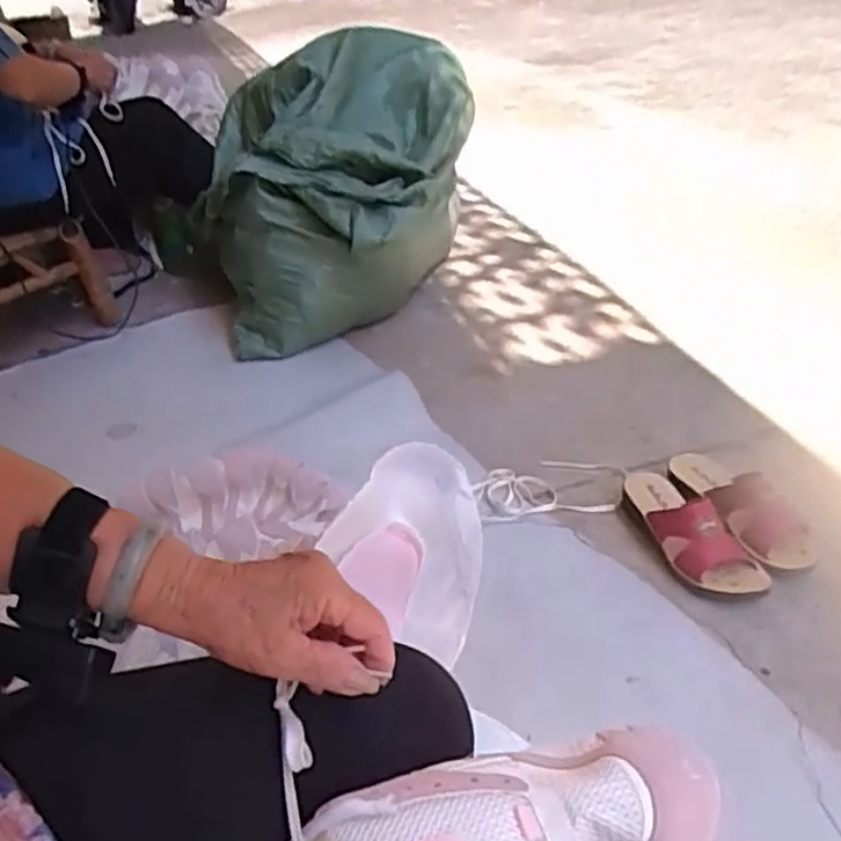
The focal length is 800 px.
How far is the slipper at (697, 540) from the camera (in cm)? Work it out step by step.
Opposite edges: (637, 471), (738, 595)
Real size across the view ≈ 19.8 cm
Apparent size = sqrt((738 - 637)^2 + (595 - 471)^2) = 160 px
Distance from the camera = focal length * real size / apparent size = 800 * 19.8 / 160 = 99.0 cm
